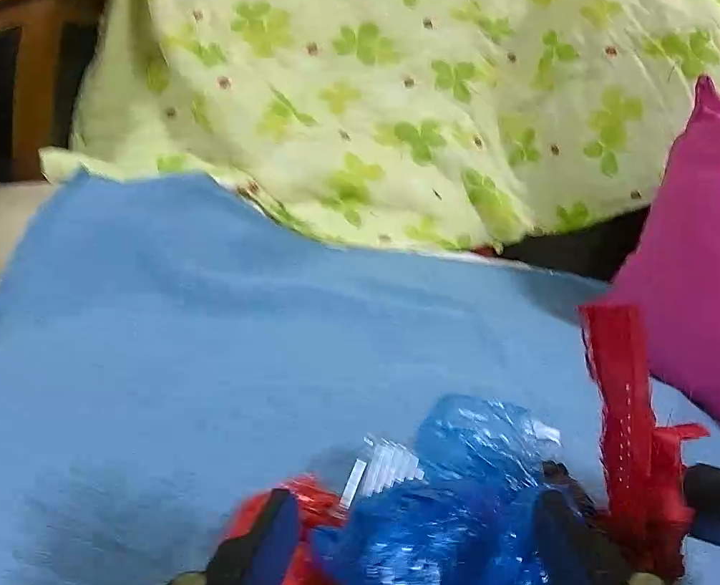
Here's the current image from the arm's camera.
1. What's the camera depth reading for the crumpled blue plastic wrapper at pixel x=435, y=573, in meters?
0.105 m
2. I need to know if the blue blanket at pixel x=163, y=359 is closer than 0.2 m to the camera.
no
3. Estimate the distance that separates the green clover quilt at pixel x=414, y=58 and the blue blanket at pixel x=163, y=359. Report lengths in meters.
0.736 m
